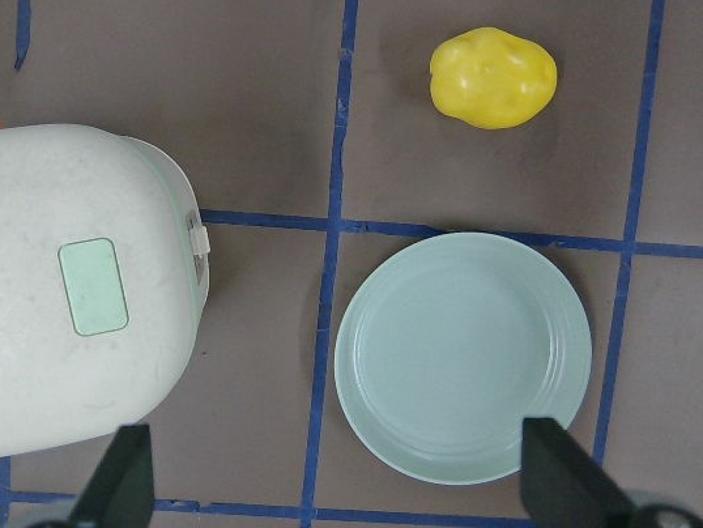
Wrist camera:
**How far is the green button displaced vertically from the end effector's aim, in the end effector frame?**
2.5cm up

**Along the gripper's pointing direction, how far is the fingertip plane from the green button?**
13.0cm

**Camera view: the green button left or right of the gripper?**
left

